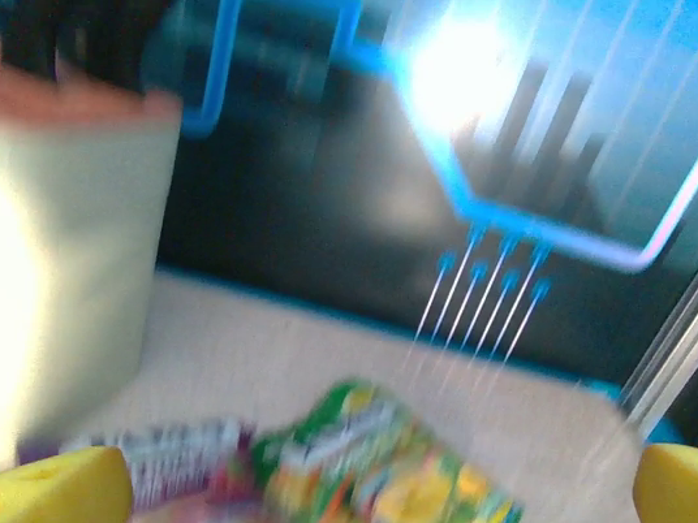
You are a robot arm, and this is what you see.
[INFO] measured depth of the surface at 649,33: 17.8 inches
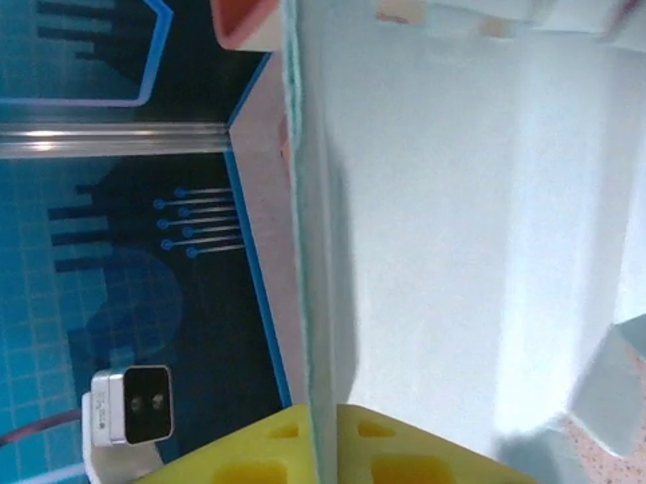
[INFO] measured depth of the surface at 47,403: 28.5 inches
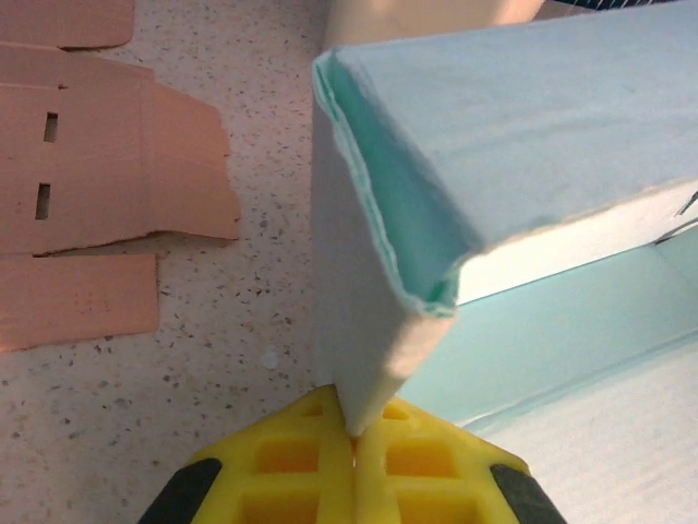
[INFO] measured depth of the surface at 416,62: 2.3 inches
